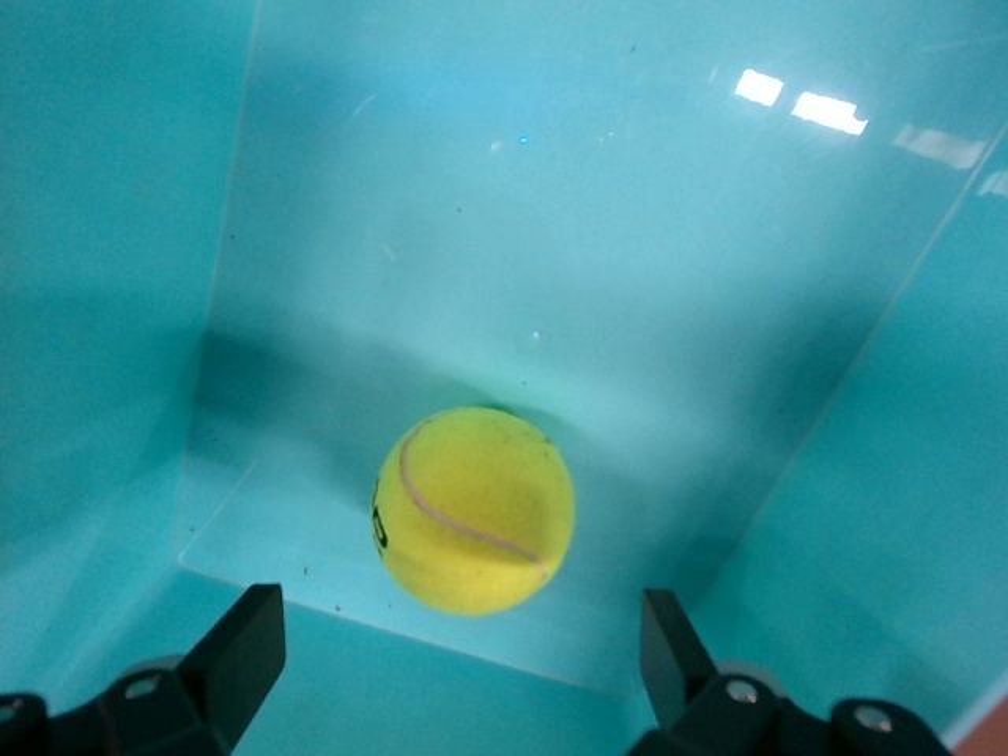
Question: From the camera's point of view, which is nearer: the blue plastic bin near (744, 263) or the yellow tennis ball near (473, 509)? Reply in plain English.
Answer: The yellow tennis ball, I think.

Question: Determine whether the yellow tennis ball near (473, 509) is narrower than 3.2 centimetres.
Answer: no

